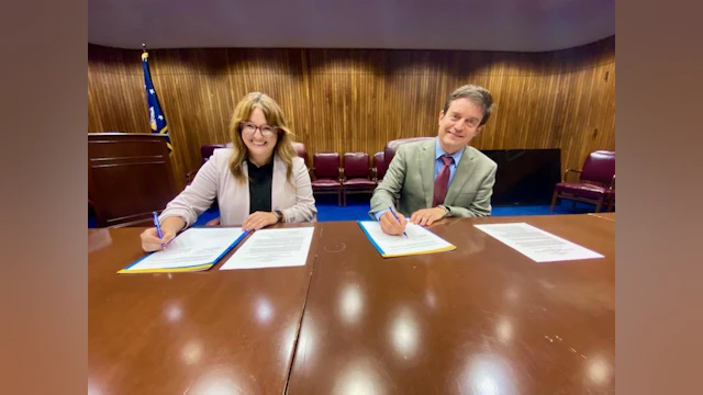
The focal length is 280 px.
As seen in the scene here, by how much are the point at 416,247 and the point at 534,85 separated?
5509mm

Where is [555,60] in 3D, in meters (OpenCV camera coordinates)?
(3.49, -2.34, 4.75)

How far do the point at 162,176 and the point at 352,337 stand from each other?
83.1 inches

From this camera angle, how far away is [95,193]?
4.78 ft

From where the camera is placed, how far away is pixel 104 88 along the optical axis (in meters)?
4.46

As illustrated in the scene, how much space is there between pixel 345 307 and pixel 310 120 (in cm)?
456

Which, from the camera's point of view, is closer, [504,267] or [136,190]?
[504,267]

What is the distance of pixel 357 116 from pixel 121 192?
12.2 feet

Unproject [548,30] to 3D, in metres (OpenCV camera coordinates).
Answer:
(2.80, -2.38, 3.94)

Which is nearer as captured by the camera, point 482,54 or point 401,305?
point 401,305

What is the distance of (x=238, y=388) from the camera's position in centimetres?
38

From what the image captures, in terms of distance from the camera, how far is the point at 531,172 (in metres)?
4.30

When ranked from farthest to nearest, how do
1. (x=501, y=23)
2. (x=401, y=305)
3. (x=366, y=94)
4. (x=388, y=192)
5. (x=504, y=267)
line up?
(x=366, y=94)
(x=501, y=23)
(x=388, y=192)
(x=504, y=267)
(x=401, y=305)

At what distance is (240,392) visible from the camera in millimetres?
375

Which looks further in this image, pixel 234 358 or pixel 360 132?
pixel 360 132

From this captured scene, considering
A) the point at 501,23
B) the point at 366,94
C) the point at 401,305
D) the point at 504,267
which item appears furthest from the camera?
the point at 366,94

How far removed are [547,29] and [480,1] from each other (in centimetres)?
152

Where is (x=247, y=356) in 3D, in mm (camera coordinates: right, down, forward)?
(-162, 247, 432)

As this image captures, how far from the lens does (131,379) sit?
39cm

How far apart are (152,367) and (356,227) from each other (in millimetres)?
746

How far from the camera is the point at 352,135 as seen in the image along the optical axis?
16.0 feet

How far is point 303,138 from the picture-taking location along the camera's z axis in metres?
4.87

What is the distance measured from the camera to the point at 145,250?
2.80ft
